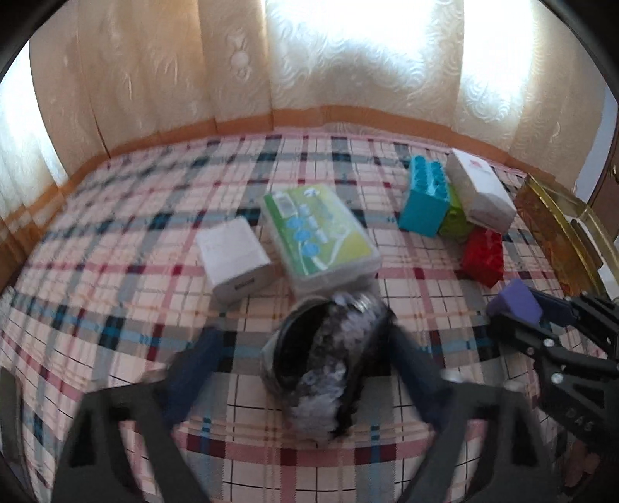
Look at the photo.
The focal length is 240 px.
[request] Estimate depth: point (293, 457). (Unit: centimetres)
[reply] 8.3 cm or so.
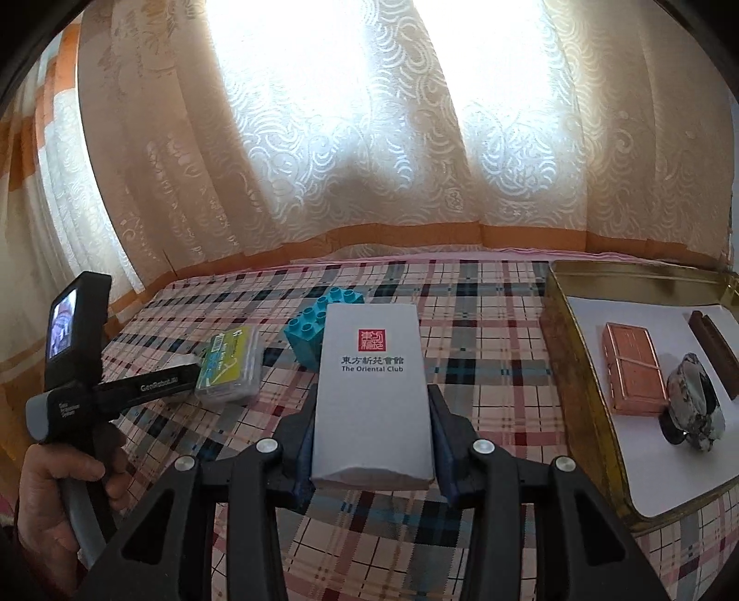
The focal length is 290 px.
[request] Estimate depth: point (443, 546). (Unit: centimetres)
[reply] 10.2 cm or so.
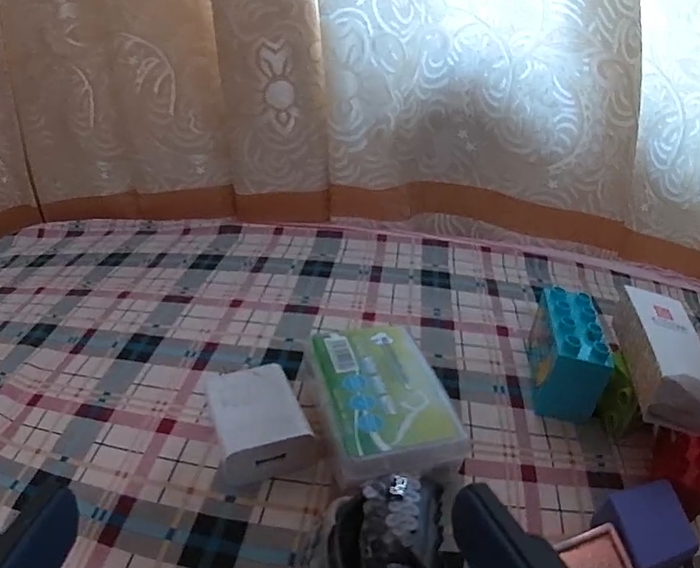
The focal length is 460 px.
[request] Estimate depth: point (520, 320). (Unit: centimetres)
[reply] 28.1 cm or so.
